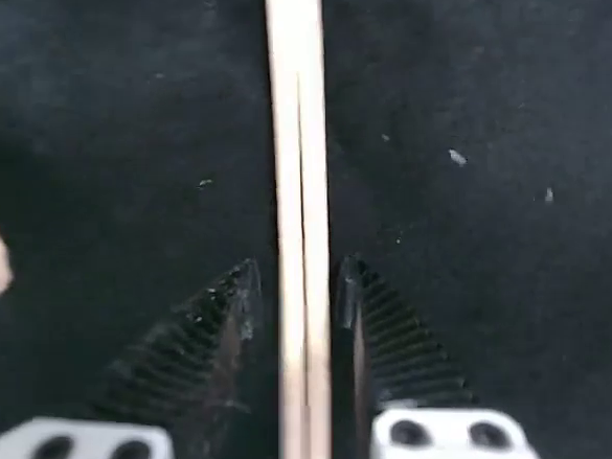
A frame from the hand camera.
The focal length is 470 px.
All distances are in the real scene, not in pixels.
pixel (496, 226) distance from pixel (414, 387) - 55mm.
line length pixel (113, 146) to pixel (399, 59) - 73mm.
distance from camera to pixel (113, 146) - 116mm.
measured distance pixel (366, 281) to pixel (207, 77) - 63mm.
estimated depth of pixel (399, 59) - 115mm.
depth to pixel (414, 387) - 90mm.
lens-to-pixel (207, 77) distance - 113mm.
